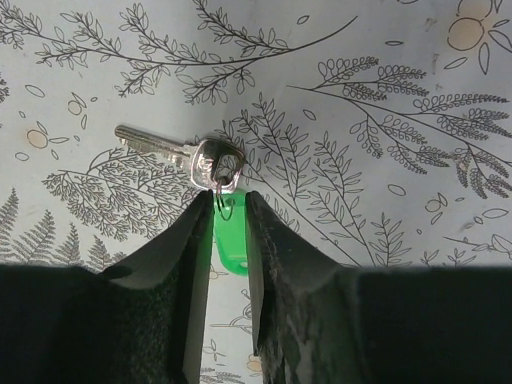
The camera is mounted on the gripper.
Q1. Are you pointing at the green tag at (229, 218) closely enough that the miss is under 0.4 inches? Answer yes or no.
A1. No

